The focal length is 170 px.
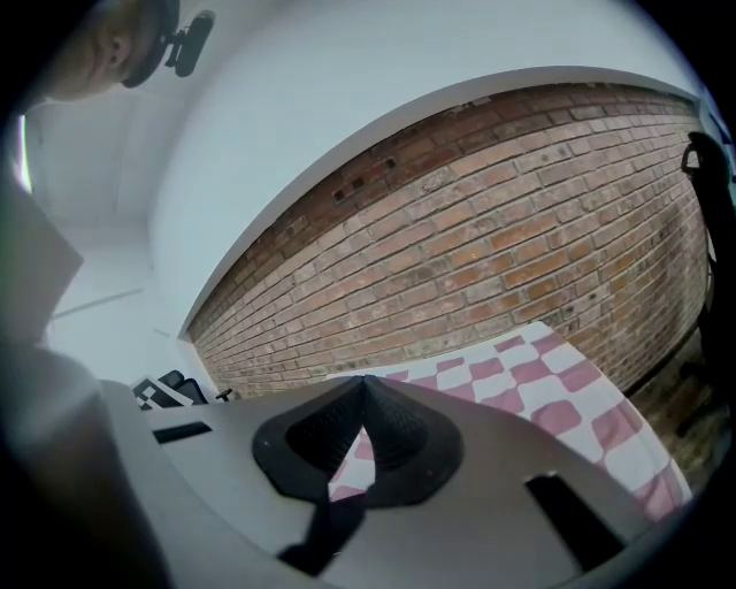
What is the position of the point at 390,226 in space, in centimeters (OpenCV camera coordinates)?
(6.5, -19.9, 49.9)

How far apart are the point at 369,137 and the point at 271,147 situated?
1.035ft

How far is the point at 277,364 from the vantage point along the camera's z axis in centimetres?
84.3

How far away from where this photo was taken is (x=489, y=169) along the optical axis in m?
0.367

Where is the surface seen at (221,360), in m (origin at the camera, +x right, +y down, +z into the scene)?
(-1.242, 0.576, 1.154)

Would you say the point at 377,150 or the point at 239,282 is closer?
the point at 377,150

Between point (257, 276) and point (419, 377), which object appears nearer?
point (419, 377)

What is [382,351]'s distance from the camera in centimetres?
60.6

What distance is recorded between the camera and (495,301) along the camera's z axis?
0.447 meters

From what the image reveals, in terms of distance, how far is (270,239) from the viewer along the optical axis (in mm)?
661

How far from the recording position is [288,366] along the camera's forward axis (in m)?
0.815

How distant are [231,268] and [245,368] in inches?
27.51

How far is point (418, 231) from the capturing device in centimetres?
47.7

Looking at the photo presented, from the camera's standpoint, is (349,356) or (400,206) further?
(349,356)

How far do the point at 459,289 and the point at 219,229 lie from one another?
940 mm

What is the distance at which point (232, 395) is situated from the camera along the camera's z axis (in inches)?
50.26

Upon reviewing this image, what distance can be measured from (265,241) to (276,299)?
10.36 inches
